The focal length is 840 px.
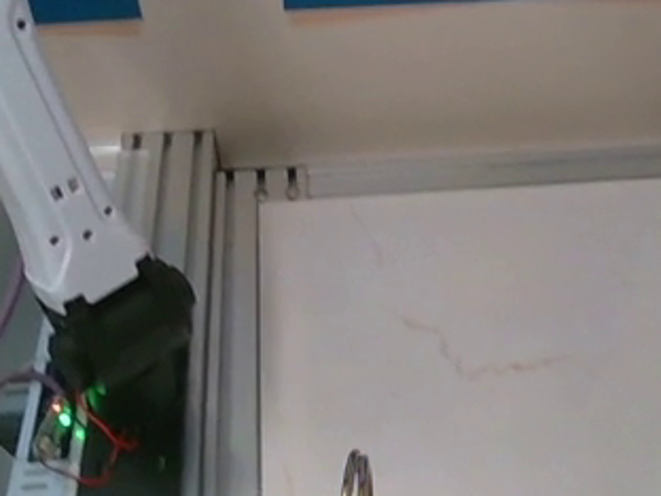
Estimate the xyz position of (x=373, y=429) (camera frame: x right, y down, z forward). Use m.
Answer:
(0.031, 0.130, 0.590)

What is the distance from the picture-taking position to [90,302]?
47.5 centimetres

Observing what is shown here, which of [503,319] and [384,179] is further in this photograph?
[384,179]

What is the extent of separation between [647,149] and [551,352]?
31.5cm

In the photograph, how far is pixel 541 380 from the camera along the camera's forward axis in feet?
2.010

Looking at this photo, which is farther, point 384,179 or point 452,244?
point 384,179

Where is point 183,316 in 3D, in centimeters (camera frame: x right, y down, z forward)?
(-9.0, 4.2, 50.9)

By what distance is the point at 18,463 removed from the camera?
579 mm

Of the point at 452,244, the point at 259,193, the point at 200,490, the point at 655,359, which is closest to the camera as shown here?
the point at 200,490

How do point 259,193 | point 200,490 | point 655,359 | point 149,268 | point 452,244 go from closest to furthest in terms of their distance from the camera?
point 149,268, point 200,490, point 655,359, point 452,244, point 259,193

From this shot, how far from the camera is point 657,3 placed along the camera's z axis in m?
0.753

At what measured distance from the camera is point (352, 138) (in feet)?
2.774

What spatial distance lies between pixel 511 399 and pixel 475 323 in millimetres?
74

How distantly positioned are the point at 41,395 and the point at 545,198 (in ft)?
1.497

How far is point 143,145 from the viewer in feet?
2.669

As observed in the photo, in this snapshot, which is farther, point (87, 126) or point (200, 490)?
point (87, 126)

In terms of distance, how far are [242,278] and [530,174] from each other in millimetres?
305

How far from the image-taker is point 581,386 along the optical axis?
1.996 ft

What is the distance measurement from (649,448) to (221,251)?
1.238ft

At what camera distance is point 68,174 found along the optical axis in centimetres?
44.6

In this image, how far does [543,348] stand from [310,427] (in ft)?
0.621

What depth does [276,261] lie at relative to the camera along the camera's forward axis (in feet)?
2.321

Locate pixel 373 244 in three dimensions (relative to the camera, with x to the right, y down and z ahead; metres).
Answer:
(0.038, -0.002, 0.716)
